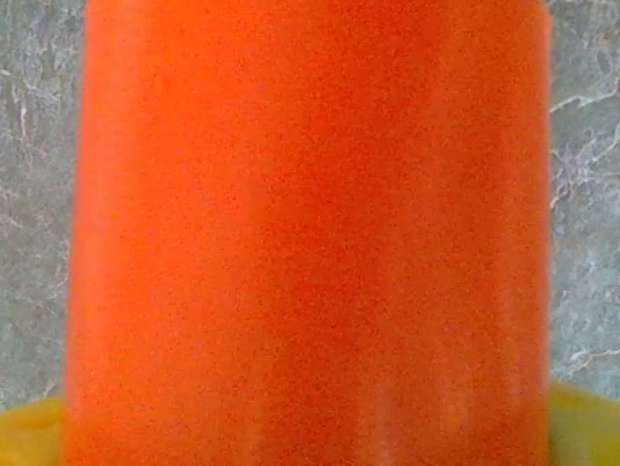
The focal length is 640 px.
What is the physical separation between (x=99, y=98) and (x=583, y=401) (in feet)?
0.212

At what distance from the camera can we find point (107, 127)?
0.061m

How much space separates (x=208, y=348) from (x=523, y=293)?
1.21 inches

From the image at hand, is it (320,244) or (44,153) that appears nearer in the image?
(320,244)

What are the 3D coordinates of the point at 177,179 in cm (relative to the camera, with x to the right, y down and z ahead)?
(-1.2, -0.5, 5.7)

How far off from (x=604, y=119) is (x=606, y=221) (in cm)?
2.3

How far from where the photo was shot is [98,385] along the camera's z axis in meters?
0.061

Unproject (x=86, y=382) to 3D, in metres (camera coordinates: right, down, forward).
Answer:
(-0.022, 0.014, 0.063)

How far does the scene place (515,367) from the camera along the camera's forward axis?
0.063 meters

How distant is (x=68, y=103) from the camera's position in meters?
0.142

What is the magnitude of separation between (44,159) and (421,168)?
0.399ft

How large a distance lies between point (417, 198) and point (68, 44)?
0.344ft

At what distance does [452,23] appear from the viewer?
5.7cm

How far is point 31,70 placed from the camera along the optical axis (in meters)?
0.139

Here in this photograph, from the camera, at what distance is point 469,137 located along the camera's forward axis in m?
0.059

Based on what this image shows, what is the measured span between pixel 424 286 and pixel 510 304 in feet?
0.034

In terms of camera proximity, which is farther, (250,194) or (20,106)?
(20,106)

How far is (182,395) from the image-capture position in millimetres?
57

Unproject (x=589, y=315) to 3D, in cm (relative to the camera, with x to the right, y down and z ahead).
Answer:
(6.3, 1.8, 14.7)

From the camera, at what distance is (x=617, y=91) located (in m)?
0.117

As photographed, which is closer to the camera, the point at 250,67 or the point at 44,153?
the point at 250,67
